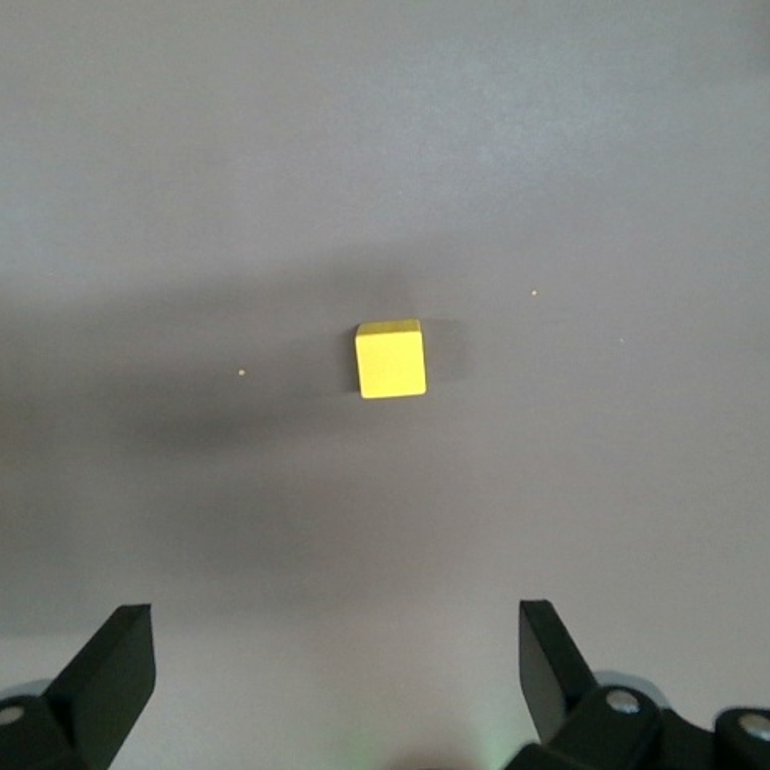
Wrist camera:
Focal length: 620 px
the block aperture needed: 0.052 m
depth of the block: 0.464 m
